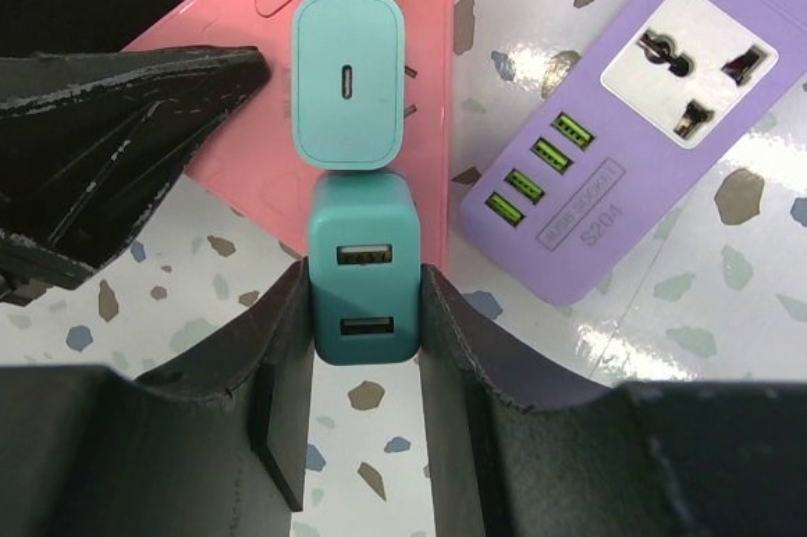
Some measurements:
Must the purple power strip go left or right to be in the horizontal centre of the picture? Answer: left
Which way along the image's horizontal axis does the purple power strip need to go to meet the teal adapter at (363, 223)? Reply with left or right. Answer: left
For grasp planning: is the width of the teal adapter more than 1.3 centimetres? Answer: yes
